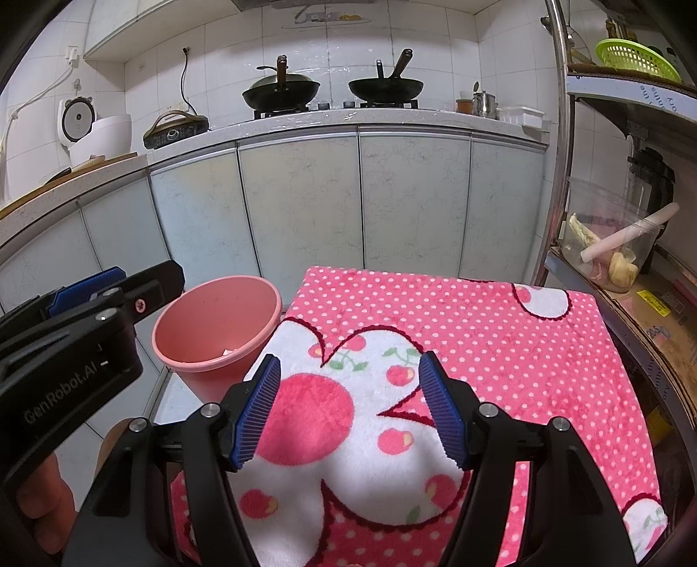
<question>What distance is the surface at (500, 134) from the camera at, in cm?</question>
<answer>The surface at (500, 134) sits about 73.8 cm away.</answer>
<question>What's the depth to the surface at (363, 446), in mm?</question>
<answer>The camera is 211 mm from the surface at (363, 446).</answer>
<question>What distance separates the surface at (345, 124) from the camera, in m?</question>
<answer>Close to 0.722 m.</answer>
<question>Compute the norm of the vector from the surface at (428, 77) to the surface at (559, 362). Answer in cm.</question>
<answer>Straight line: 144.5 cm.</answer>
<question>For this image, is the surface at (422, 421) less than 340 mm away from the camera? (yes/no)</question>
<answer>Yes.</answer>
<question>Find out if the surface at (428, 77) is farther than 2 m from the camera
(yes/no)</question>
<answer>No.</answer>
